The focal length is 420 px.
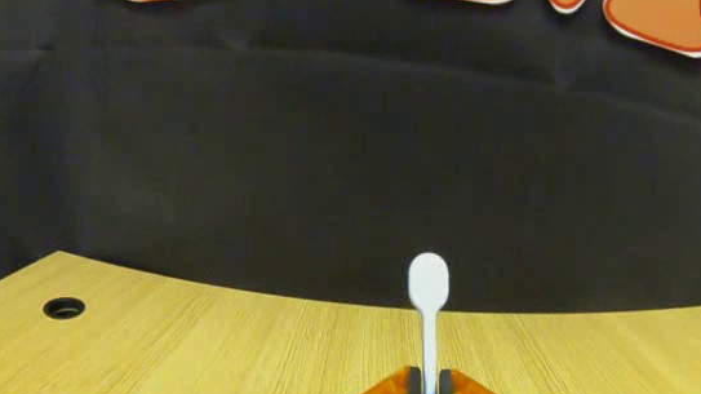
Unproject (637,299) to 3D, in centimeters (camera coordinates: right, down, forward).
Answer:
(37.8, 16.1, 44.1)

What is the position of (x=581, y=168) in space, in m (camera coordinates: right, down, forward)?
(0.251, -0.036, 0.399)

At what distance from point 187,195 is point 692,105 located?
621 millimetres

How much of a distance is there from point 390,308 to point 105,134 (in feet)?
1.42

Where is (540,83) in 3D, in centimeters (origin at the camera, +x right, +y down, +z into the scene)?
(19.2, -13.5, 37.8)

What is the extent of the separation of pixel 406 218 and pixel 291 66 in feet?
0.72

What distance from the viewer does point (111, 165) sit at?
46.4 cm

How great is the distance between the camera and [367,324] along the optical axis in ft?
1.49

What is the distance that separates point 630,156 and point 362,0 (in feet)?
1.17

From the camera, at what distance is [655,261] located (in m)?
0.42

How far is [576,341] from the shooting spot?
40.0 cm

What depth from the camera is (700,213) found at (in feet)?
1.30

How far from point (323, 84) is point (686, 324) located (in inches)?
22.73

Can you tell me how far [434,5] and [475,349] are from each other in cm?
41.3

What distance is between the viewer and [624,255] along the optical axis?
1.389 feet

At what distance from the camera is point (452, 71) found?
38.7cm

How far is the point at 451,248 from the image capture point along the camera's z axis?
0.45m

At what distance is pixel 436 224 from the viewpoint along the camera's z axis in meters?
0.44
